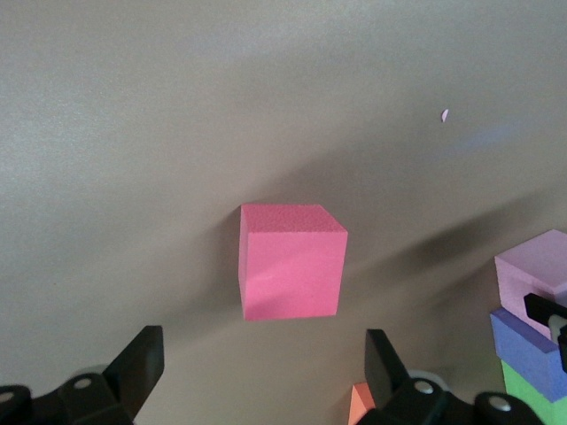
jaw tip to the red block located at column 291, row 270 distance ... 5.4 cm
the purple block located at column 527, row 350 relative offset (hand frame) ... right: 22.7 cm, down: 7.1 cm and forward: 13.7 cm
forward distance from the gripper tips along the gripper's axis to the green block located at column 532, row 390 ... 15.9 cm
gripper-frame vertical shift to the green block located at column 532, row 390 ... down: 12.3 cm
sideways move to the green block located at column 532, row 390 ... right: 25.1 cm
